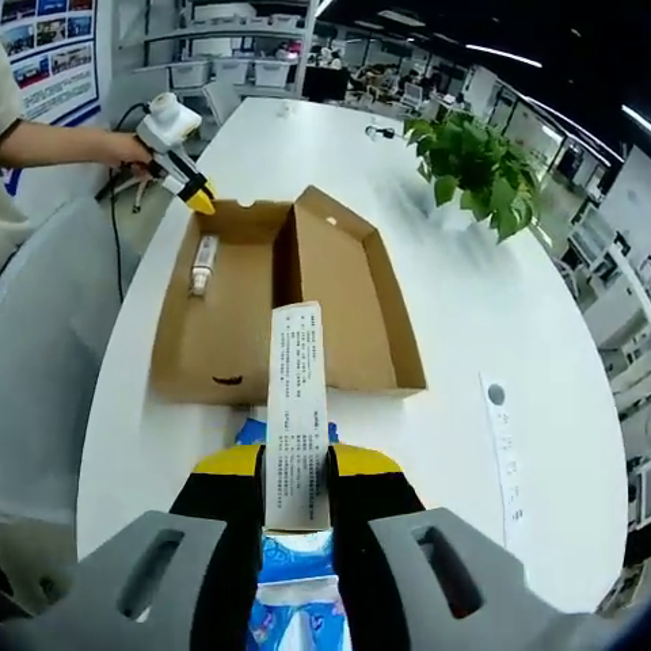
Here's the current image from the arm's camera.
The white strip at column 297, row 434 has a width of 2.6cm.
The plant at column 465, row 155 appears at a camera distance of 43.1cm.
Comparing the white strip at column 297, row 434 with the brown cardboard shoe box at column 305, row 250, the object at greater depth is the brown cardboard shoe box.
